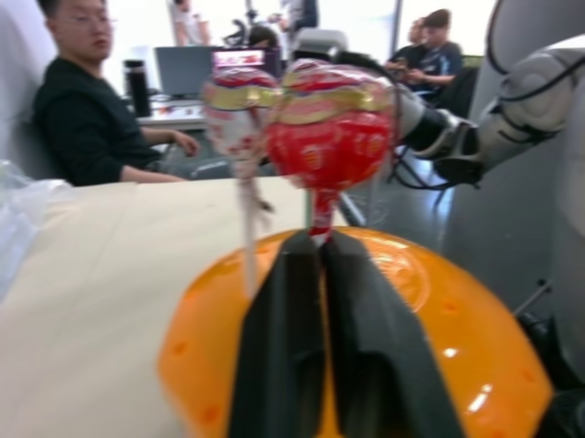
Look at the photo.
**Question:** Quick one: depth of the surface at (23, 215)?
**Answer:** 50.2 centimeters.

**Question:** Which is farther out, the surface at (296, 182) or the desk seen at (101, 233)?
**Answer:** The desk seen at (101, 233).

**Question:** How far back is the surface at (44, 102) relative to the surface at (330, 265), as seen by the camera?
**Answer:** 84.9 centimeters.

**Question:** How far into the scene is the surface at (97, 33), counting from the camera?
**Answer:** 99.5 centimeters.

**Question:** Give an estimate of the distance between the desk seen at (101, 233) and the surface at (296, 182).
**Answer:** 60.4 centimeters.

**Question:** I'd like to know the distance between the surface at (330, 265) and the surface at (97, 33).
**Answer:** 118.9 centimeters.

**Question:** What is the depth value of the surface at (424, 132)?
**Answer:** 43.0 centimeters.

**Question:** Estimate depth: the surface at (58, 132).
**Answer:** 94.9 centimeters.

